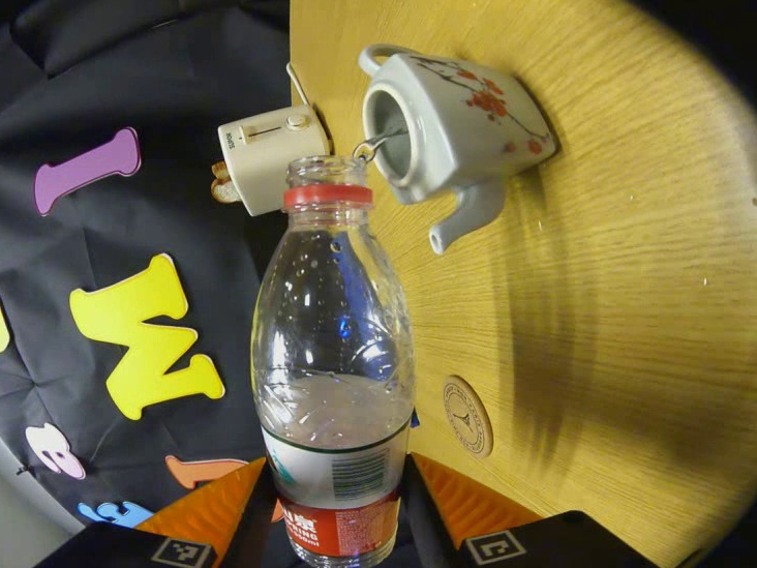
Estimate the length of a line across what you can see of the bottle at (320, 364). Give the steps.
Real size ≈ 5.3 cm
Endpoints: (251, 364), (414, 364)
Size in the image = 414 − 251 = 163 px
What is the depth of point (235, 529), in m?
0.081
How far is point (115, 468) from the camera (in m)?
0.649
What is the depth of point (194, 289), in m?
0.558
